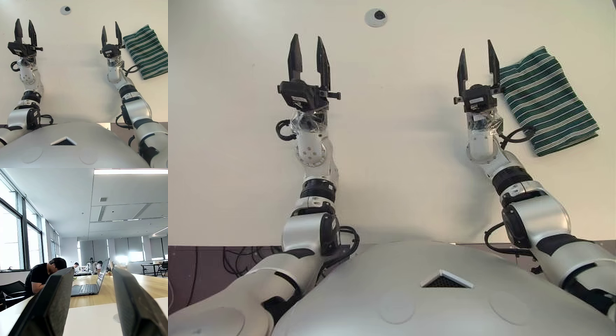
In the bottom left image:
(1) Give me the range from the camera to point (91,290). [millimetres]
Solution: Approximately 601 millimetres.
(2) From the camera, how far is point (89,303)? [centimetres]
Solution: Its depth is about 41.7 centimetres.
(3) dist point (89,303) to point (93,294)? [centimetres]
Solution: Around 13.7 centimetres, point to point.
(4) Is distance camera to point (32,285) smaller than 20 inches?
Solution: No.
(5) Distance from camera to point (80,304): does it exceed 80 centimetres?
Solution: No.
